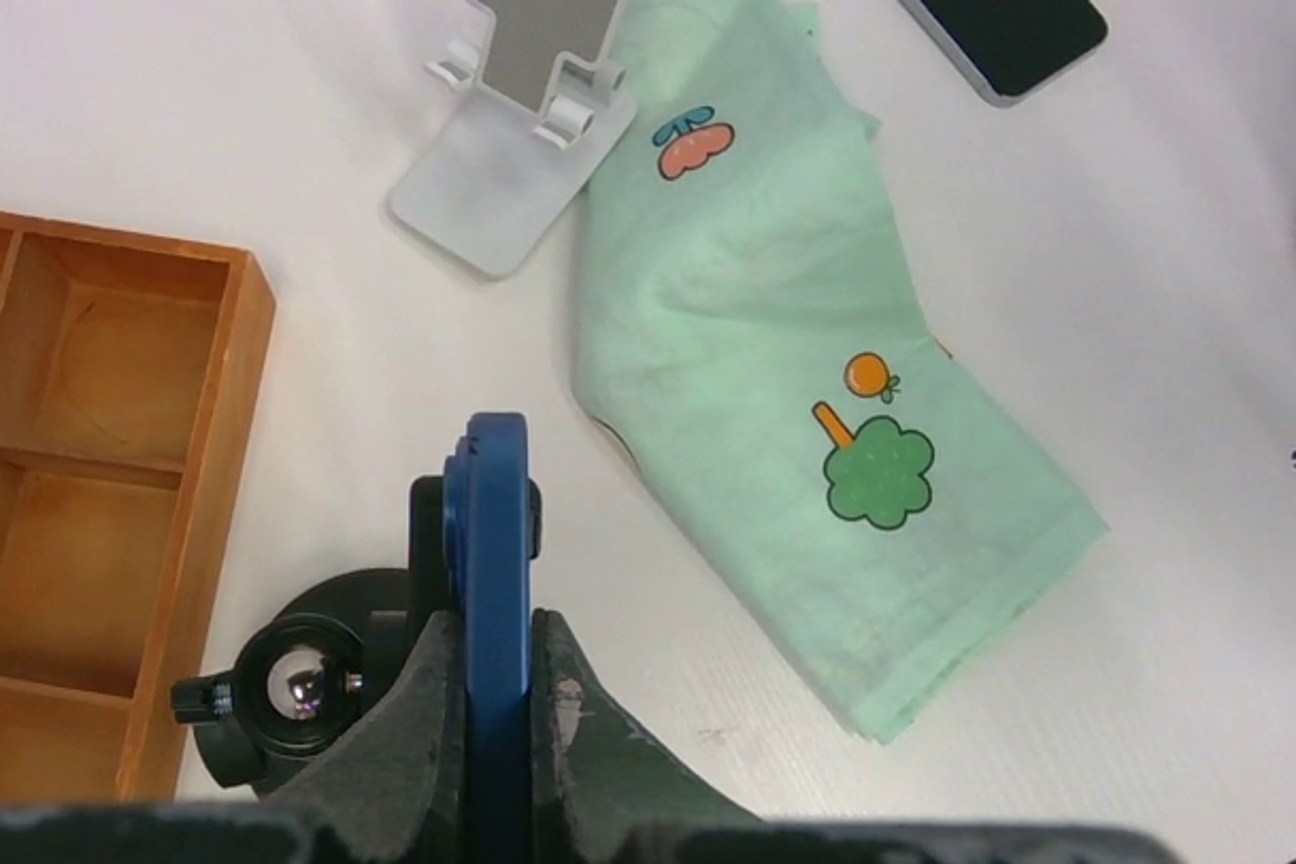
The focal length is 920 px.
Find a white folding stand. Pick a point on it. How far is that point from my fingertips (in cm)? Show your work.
Where the fingertips would meet: at (502, 629), depth ≈ 14.9 cm
White folding stand: at (541, 122), depth ≈ 36.4 cm
Ahead = object depth - fingertip depth = 36.4 - 14.9 = 21.5 cm
Right of the fingertips ≈ 1.3 cm
Down from the fingertips ≈ -17.4 cm
Straight-line distance = sqrt(ahead^2 + right^2 + down^2) = sqrt(21.5^2 + 1.3^2 + (-17.4)^2) = 27.7 cm
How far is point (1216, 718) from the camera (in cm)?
37.5
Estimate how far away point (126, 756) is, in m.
0.323
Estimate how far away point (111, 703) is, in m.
0.327
